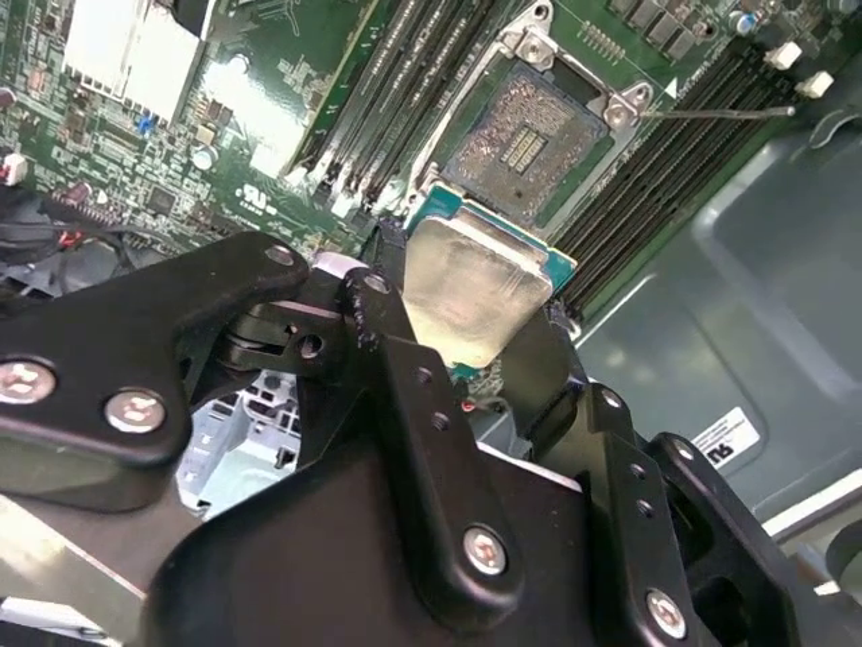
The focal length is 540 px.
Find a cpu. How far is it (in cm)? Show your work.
Pixel: (472, 276)
Opposite edges: (406, 248), (526, 321)
Span in pixels = √((526 - 406)² + (321 - 248)²) = 140 px
Real span ≈ 4.0 cm
Depth = focal length × real span / span in pixels = 540 × 4.0 / 140 = 15.4 cm
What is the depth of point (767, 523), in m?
0.158
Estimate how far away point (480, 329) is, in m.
0.155
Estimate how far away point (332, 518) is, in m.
0.064
